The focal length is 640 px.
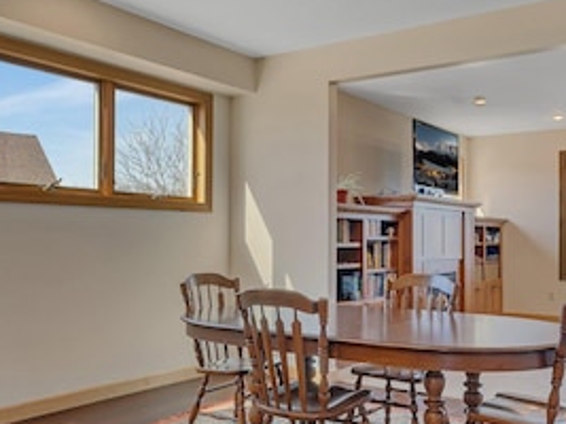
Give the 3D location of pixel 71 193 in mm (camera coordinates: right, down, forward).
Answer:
(-1378, -113, 4419)

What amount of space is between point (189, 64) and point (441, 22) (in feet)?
6.12

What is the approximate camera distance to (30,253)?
4.21m

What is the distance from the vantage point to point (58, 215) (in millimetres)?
4366

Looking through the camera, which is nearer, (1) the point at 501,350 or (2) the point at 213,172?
(1) the point at 501,350

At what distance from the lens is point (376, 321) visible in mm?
3024

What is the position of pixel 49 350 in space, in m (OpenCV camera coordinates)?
(-1.48, 0.90, 4.27)

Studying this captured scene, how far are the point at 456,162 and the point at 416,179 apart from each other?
4.37 ft

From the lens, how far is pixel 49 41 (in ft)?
13.8

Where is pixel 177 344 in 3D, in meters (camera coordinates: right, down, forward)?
(-0.81, 1.04, 5.08)

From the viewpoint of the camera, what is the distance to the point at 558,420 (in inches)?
94.5

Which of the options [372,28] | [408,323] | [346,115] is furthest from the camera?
[346,115]

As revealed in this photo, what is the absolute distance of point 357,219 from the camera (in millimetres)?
5753

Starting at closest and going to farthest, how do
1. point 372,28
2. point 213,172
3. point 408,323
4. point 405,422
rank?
point 408,323, point 405,422, point 372,28, point 213,172

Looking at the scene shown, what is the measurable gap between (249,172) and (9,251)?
2.03 metres

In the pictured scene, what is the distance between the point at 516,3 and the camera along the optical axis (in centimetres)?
397

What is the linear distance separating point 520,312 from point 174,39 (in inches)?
246

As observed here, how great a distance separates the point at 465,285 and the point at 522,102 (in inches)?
83.6

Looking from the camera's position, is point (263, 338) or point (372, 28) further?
point (372, 28)

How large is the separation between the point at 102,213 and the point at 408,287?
222cm

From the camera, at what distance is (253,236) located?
542 cm

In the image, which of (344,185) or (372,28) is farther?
(344,185)

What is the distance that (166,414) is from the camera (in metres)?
4.08
